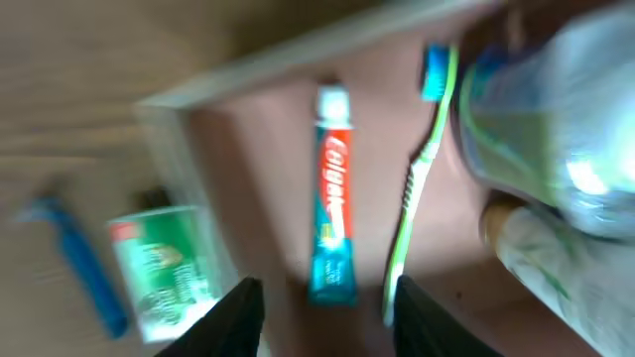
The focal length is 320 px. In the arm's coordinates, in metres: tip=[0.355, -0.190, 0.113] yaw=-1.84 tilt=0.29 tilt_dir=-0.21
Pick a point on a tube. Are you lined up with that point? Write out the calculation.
Tube: at (332, 212)
Spot straight below the gripper: (321, 204)
Error right in the image ≈ 0.008 m
Error up in the image ≈ -0.005 m
Image right, in the arm's axes = (cos(yaw), sin(yaw)) = (cos(-1.84), sin(-1.84)) = (-0.266, -0.964)
Image up, in the arm's axes = (-sin(yaw), cos(yaw)) = (0.964, -0.266)
Move = error right × image right + error up × image up = 0.008 × (-0.266, -0.964) + (-0.005) × (0.964, -0.266) = (-0.007, -0.006) m
Target = tip + move = (0.355, -0.190) + (-0.007, -0.006) = (0.348, -0.196) m
Distance to move = √((-0.007)² + (-0.006)²) = 0.009 m
Lined up (within 0.02 m)? 0.009 < 0.02, so yes
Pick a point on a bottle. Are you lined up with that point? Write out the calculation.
Bottle: at (536, 119)
Spot straight below the gripper: (321, 204)
Error right in the image ≈ 0.078 m
Error up in the image ≈ 0.052 m
Image right, in the arm's axes = (cos(yaw), sin(yaw)) = (cos(-1.84), sin(-1.84)) = (-0.266, -0.964)
Image up, in the arm's axes = (-sin(yaw), cos(yaw)) = (0.964, -0.266)
Move = error right × image right + error up × image up = 0.078 × (-0.266, -0.964) + 0.052 × (0.964, -0.266) = (0.029, -0.089) m
Target = tip + move = (0.355, -0.190) + (0.029, -0.089) = (0.384, -0.279) m
Distance to move = √(0.029² + (-0.089)²) = 0.094 m
Lined up (within 0.02 m)? 0.094 ≥ 0.02, so no
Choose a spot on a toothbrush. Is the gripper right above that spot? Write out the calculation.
Toothbrush: at (416, 202)
Spot straight below the gripper: (321, 204)
Error right in the image ≈ 0.064 m
Error up in the image ≈ -0.001 m
Image right, in the arm's axes = (cos(yaw), sin(yaw)) = (cos(-1.84), sin(-1.84)) = (-0.266, -0.964)
Image up, in the arm's axes = (-sin(yaw), cos(yaw)) = (0.964, -0.266)
Move = error right × image right + error up × image up = 0.064 × (-0.266, -0.964) + (-0.001) × (0.964, -0.266) = (-0.018, -0.061) m
Target = tip + move = (0.355, -0.190) + (-0.018, -0.061) = (0.337, -0.251) m
Distance to move = √((-0.018)² + (-0.061)²) = 0.064 m
Lined up (within 0.02 m)? 0.064 ≥ 0.02, so no
